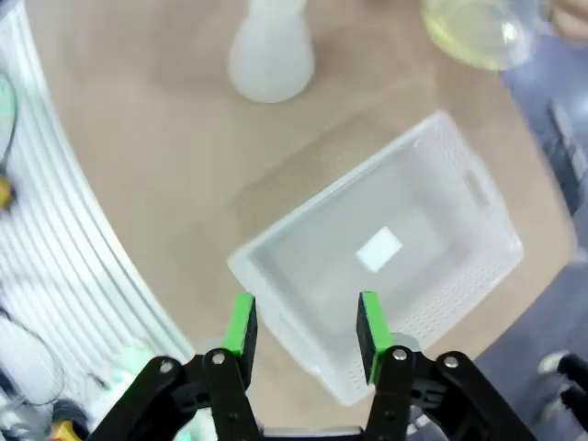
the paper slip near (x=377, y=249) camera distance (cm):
40.9
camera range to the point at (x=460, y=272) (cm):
42.2
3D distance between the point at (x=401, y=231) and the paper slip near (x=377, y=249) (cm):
4.1
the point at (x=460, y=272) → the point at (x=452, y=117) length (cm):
21.7
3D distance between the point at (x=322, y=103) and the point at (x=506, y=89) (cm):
31.2
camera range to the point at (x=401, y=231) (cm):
41.2
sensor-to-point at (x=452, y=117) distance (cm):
41.5
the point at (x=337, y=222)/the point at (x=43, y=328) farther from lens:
point at (x=43, y=328)
